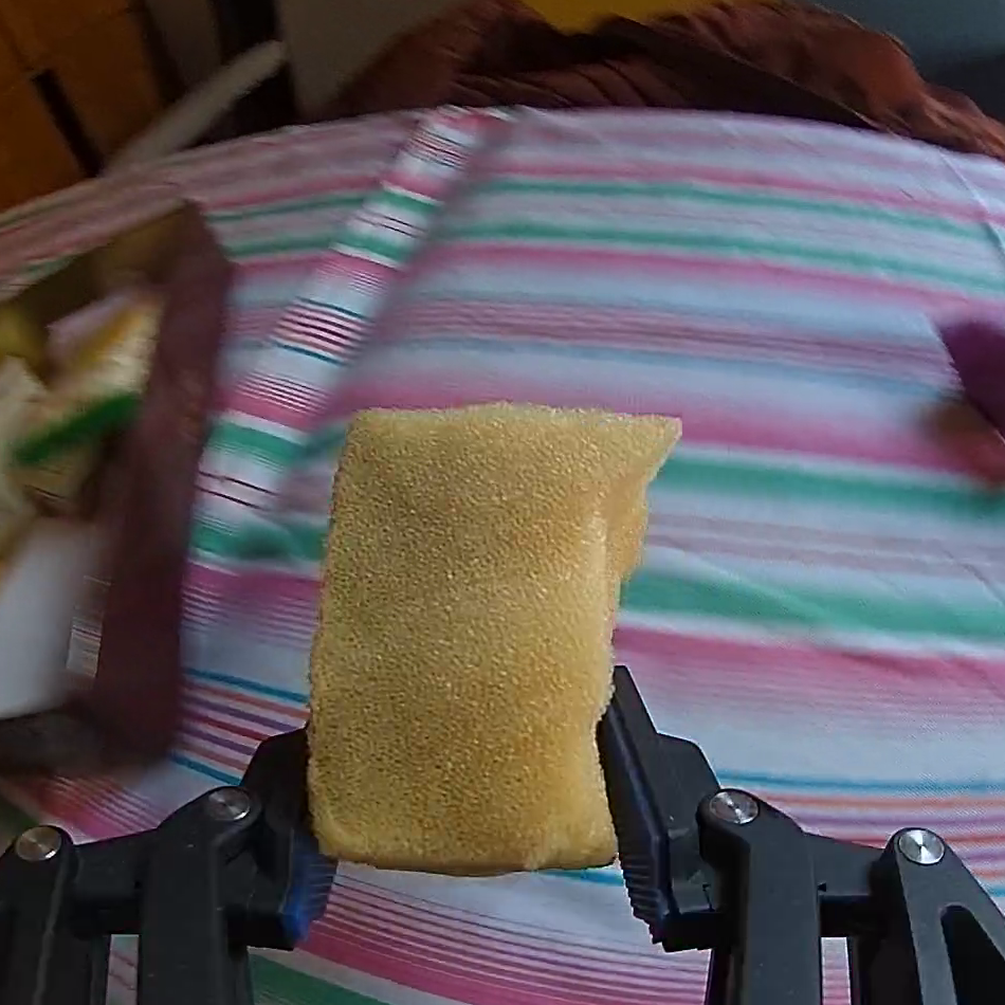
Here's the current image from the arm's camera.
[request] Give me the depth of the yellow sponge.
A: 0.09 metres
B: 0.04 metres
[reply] A
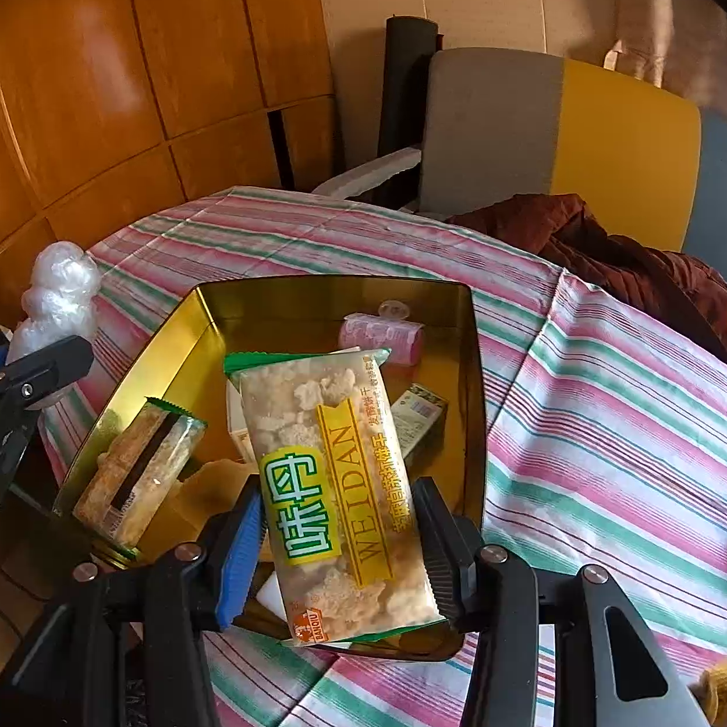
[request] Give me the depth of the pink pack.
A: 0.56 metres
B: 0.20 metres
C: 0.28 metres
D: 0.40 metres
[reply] C
